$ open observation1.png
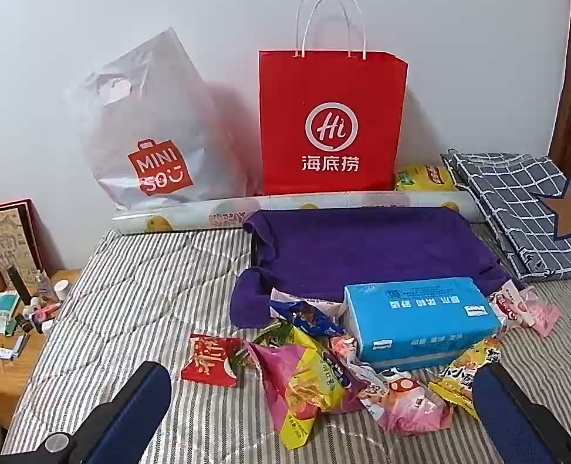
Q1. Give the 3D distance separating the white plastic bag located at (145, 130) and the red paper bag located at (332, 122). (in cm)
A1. Approximately 29.3 cm

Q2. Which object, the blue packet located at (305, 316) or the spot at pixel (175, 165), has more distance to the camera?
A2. The spot at pixel (175, 165)

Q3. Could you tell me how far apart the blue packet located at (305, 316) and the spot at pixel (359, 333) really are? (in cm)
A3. Approximately 5.2 cm

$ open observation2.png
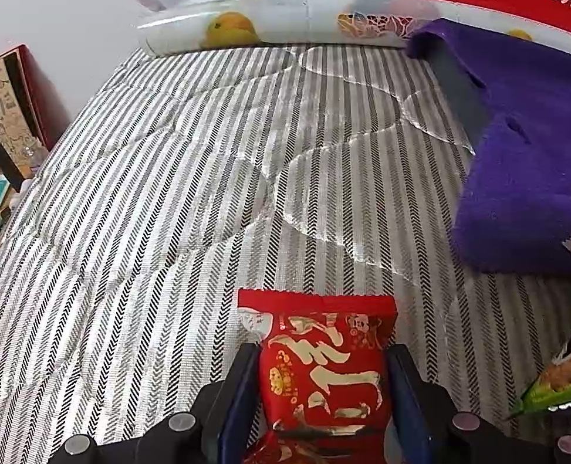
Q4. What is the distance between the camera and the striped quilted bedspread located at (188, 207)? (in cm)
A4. Approximately 17.4 cm

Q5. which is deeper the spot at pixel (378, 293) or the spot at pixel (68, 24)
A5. The spot at pixel (68, 24)

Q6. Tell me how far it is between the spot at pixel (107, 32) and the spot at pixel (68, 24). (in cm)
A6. Approximately 7.3 cm

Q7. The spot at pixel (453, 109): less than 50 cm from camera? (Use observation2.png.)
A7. Yes

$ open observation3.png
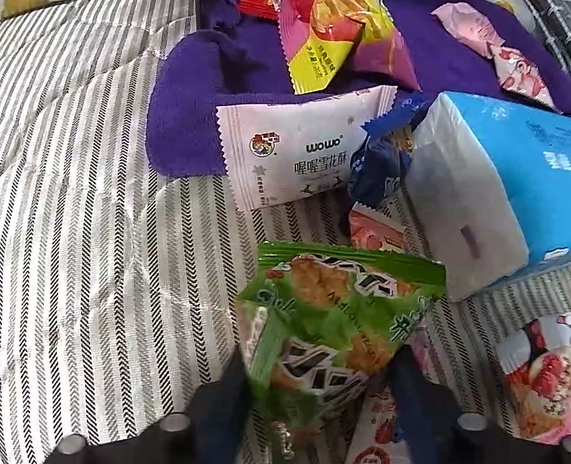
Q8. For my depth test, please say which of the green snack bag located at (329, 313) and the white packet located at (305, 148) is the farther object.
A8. The white packet

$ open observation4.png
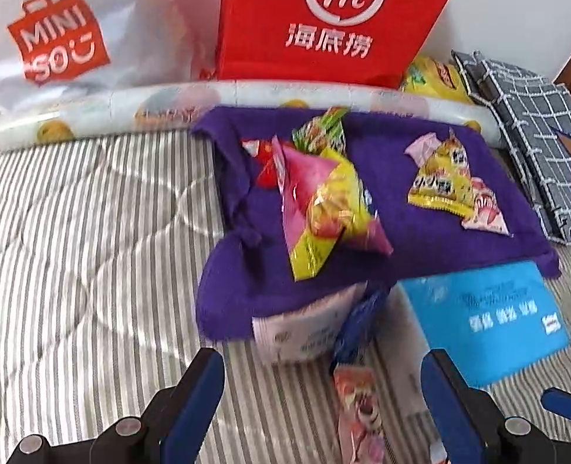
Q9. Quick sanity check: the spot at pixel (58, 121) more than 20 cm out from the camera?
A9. Yes

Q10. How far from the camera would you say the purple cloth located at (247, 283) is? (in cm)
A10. Approximately 22.6 cm

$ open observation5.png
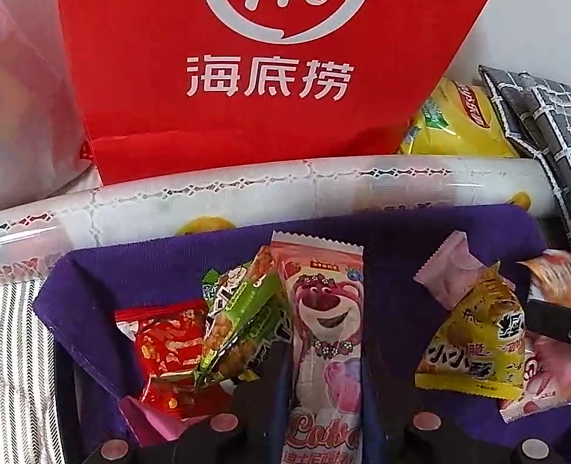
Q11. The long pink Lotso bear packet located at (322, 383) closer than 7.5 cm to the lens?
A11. No

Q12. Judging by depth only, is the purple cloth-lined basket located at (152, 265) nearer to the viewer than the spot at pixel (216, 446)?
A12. No

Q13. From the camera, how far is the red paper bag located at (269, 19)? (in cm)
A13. Approximately 16.0 cm

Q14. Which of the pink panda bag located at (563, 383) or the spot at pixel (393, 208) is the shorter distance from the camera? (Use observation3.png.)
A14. The pink panda bag located at (563, 383)

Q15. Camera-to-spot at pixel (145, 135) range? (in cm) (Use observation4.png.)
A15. Approximately 34.3 cm

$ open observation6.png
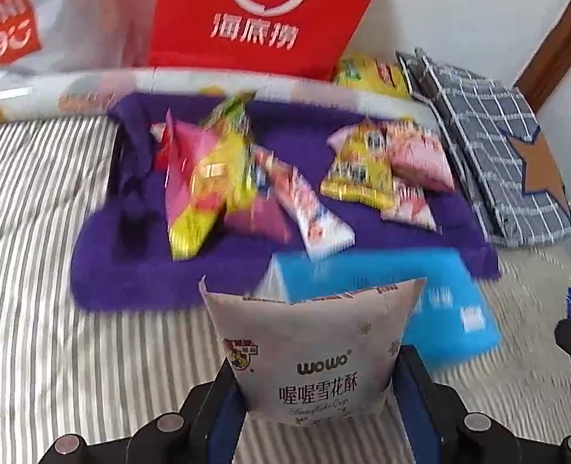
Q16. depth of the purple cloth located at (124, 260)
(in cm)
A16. Approximately 21.1 cm

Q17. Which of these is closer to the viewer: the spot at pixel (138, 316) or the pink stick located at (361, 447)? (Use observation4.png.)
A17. The pink stick located at (361, 447)

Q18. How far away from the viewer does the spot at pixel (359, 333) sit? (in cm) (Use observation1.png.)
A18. Approximately 31.7 cm

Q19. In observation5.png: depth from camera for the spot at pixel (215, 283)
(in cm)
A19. Approximately 18.9 cm

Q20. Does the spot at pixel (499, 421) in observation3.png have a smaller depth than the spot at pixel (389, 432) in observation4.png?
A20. Yes

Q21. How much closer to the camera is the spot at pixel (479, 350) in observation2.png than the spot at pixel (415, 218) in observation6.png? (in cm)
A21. 22.1 cm

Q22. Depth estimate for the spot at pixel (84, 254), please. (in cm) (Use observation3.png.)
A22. Approximately 14.0 cm

